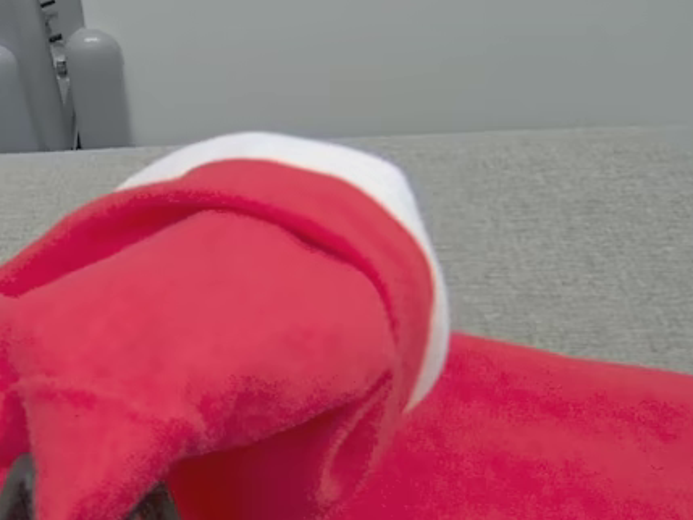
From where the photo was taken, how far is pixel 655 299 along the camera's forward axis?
10.54 inches

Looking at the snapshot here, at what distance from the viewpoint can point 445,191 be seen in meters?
0.302

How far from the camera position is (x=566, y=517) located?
188 mm

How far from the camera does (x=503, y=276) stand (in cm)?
27.3

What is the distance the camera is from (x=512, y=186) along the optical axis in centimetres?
30.6

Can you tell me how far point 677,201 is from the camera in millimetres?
301

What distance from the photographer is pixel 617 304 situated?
26.6cm

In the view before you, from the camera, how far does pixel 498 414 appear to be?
0.681ft

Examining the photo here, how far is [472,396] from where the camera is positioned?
0.208 metres
